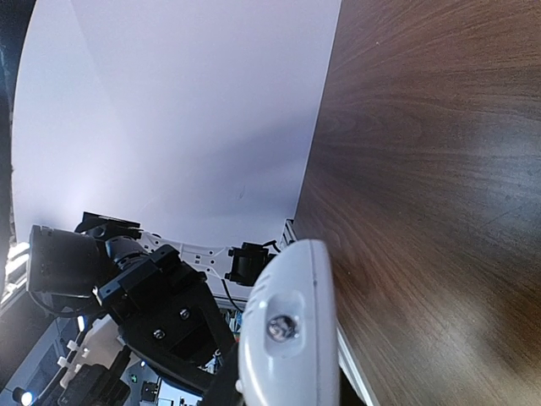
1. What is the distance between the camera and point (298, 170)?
roughly 0.772m
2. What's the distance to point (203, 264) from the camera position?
roughly 0.534m
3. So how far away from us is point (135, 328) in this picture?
roughly 0.146m
